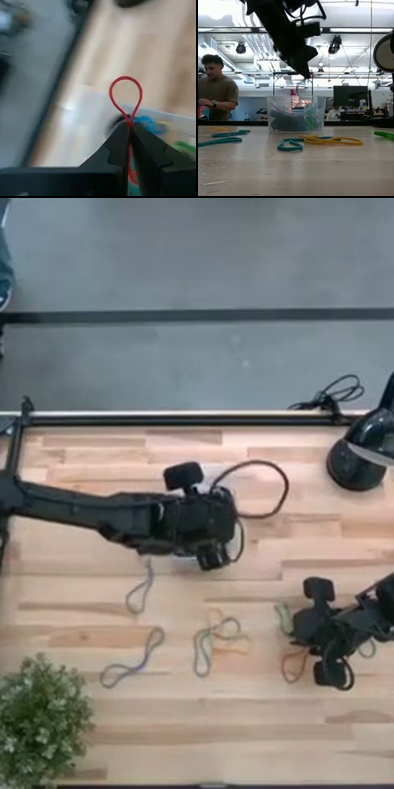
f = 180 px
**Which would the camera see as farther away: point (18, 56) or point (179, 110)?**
point (18, 56)

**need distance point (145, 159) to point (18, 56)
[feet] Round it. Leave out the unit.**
9

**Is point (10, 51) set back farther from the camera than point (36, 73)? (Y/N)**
Y

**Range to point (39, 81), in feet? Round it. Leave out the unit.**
7

